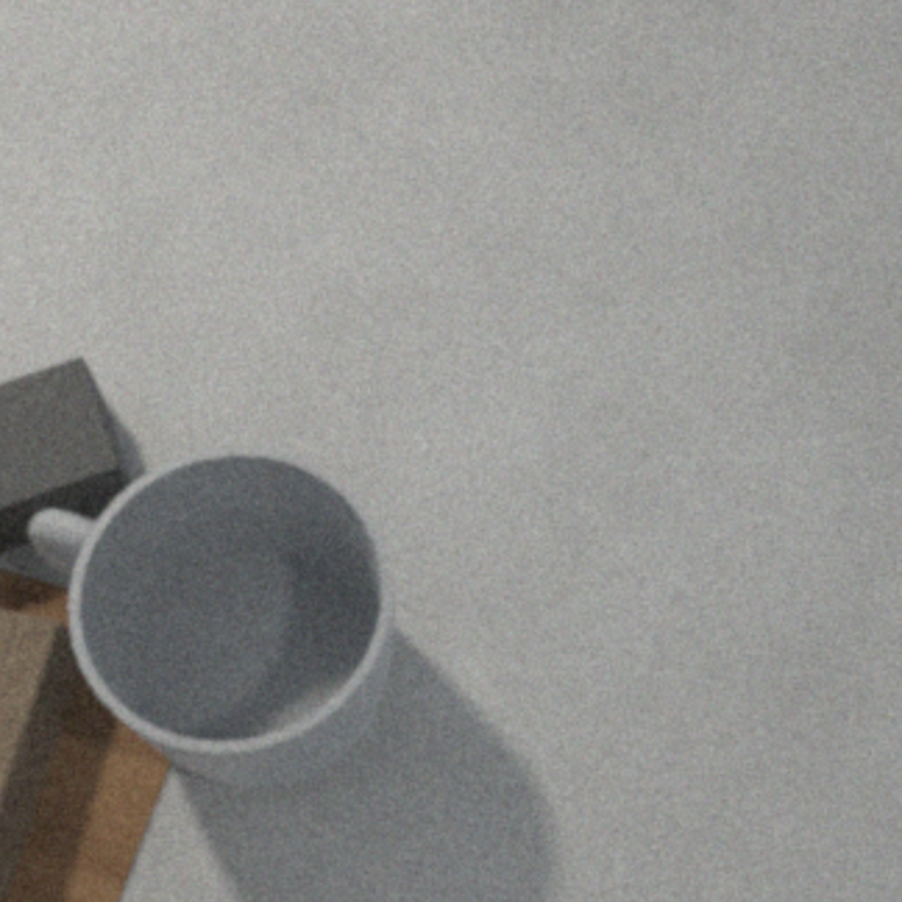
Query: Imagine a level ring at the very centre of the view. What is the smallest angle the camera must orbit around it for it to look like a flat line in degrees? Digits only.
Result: 64
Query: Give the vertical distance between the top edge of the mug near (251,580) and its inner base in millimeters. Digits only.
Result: 65
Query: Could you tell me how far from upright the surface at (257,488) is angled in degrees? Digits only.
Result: 2
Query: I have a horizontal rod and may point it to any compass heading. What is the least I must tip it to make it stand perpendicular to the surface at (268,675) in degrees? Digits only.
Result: 90
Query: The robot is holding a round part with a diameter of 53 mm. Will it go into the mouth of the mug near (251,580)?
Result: yes
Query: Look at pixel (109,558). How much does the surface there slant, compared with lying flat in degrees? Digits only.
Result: 89
